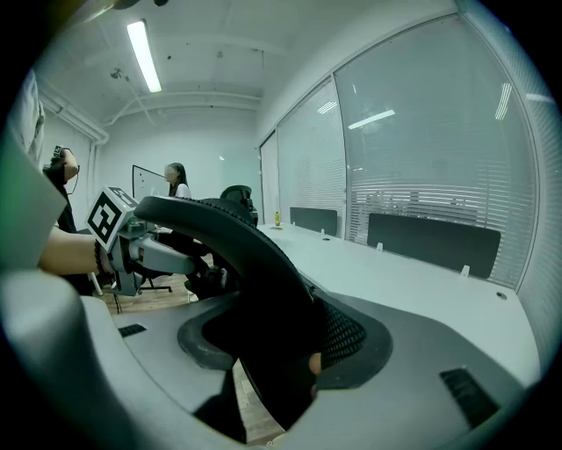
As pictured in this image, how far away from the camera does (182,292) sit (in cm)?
143.5

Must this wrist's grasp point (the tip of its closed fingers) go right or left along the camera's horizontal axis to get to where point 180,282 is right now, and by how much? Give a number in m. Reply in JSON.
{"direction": "left", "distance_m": 1.547}

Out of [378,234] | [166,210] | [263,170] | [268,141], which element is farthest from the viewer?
[263,170]

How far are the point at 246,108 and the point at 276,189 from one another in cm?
233.9

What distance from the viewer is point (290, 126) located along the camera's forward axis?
1.612 metres

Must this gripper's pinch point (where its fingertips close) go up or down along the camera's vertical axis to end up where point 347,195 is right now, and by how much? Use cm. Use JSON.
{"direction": "up", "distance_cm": 29.6}

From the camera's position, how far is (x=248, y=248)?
72mm

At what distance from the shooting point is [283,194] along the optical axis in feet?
6.649

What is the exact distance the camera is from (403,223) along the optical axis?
65.0 cm

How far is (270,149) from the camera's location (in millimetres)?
2305

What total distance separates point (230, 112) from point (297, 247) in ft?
11.522

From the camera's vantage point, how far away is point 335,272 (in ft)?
2.000

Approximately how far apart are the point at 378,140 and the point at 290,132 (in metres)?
1.293

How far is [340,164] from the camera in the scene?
1046mm

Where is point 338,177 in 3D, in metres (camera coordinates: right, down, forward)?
(0.497, -0.420, 1.087)

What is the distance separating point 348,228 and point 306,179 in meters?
0.766

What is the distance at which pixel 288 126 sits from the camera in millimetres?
1653

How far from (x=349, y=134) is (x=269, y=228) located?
53.72 inches

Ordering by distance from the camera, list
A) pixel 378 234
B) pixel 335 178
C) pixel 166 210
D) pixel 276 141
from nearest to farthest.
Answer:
1. pixel 166 210
2. pixel 378 234
3. pixel 335 178
4. pixel 276 141

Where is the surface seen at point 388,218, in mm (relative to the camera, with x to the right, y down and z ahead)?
(698, -40, 736)

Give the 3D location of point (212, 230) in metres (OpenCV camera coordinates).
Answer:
(-0.038, 0.003, 0.067)

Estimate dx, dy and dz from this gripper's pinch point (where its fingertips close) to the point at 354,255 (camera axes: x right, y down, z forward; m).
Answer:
(0.473, 0.147, 0.680)

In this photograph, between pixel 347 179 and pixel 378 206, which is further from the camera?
pixel 347 179

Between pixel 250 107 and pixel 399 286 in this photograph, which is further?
pixel 250 107

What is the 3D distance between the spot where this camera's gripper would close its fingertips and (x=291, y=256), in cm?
75.3

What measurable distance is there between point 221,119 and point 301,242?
3331 millimetres
